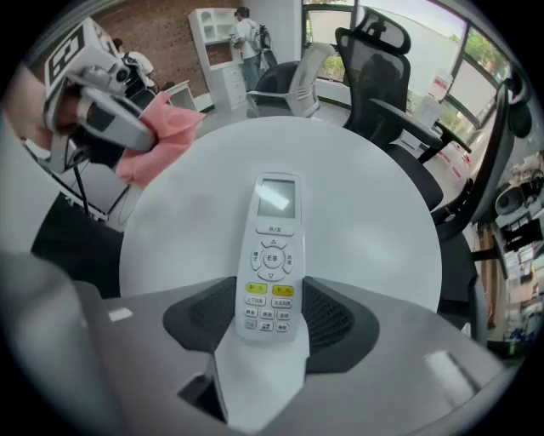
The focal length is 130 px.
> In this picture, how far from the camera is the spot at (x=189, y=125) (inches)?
3.8
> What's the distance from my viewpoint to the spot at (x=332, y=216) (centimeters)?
13.4
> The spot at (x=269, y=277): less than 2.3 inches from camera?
No
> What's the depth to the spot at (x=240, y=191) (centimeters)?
16.0
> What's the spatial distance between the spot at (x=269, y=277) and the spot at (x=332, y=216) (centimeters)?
9.2
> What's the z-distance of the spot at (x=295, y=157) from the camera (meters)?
0.180
